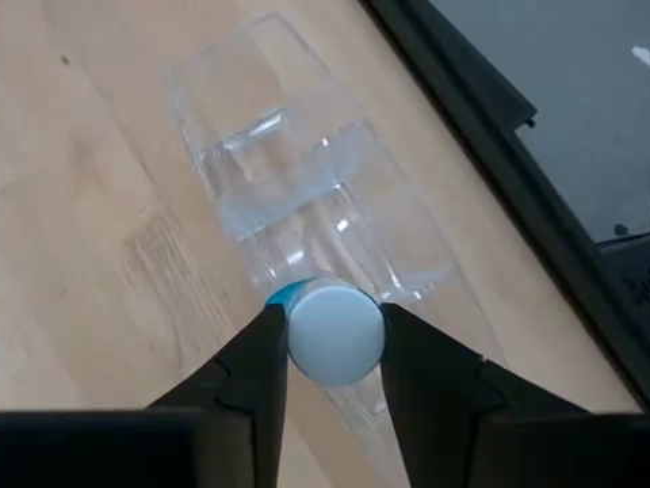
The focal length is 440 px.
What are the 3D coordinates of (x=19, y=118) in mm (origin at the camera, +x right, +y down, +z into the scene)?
(-181, -74, 242)

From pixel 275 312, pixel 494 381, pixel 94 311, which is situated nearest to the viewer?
pixel 494 381

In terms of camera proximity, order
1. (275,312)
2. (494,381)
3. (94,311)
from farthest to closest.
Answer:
(94,311)
(275,312)
(494,381)

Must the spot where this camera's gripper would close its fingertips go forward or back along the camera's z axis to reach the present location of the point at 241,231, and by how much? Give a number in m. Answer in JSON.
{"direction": "forward", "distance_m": 0.127}

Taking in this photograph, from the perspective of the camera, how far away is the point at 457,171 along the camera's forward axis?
0.25 metres

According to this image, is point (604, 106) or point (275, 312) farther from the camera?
point (604, 106)

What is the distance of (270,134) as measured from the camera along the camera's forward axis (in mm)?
246

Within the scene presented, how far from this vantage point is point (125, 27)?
0.822 ft

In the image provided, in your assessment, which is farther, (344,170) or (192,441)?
(344,170)

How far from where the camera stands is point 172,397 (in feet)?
0.20

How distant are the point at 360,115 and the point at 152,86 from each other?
0.12 m

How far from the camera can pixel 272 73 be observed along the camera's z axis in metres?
0.25

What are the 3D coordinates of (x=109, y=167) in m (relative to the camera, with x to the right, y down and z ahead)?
(-0.124, -0.044, 0.240)

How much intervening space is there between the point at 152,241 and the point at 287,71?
0.410 feet

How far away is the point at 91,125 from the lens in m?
0.24

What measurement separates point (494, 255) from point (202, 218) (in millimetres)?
161

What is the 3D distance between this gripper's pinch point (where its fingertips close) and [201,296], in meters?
0.14

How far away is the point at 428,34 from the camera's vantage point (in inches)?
9.54

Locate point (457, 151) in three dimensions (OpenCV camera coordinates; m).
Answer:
(0.073, -0.052, 0.249)

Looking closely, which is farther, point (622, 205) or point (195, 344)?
point (622, 205)

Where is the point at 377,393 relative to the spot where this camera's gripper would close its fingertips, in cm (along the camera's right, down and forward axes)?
(2.6, 6.0, 12.3)

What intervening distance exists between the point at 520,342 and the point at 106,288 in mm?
225

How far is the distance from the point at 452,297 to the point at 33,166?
24.8cm

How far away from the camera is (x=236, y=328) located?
0.23m

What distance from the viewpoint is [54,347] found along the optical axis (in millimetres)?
228

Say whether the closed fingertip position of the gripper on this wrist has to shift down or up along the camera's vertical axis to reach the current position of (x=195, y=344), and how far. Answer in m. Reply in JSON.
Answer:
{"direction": "down", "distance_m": 0.036}

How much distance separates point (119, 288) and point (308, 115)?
14.3 cm
